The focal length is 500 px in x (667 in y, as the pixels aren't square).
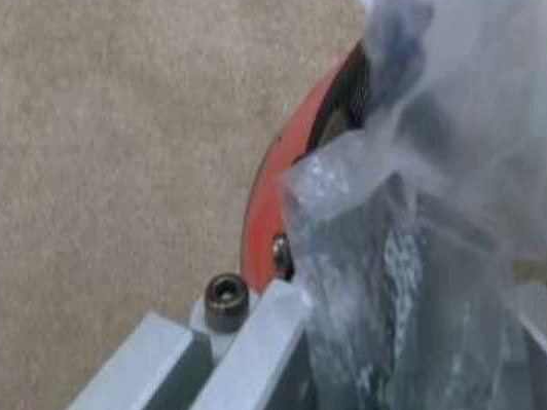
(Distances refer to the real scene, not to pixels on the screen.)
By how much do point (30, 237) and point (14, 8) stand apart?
0.700 feet

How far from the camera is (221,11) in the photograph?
64.3 cm

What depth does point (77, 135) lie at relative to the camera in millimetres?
535

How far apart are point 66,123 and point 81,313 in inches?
6.14

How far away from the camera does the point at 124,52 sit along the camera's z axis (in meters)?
0.585

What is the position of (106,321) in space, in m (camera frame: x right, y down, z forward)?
(-0.150, 0.078, 0.478)

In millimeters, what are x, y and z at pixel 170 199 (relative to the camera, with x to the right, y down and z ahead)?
(-106, -5, 534)

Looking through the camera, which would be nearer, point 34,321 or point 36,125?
point 34,321

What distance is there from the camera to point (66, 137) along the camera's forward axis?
531 millimetres

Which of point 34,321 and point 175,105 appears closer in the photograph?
point 34,321

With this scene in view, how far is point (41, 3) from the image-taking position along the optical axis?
58.1 centimetres

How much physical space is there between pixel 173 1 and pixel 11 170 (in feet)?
0.794

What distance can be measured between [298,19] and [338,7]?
0.233 feet

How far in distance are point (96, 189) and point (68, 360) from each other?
12.7 centimetres

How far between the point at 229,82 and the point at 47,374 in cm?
30.0

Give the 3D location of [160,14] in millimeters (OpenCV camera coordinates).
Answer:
(-137, -176, 617)

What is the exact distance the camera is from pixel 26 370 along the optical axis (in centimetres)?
45.1

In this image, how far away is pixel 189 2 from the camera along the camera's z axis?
0.636 meters

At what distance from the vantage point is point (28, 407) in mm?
442

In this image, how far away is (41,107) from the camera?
0.537m
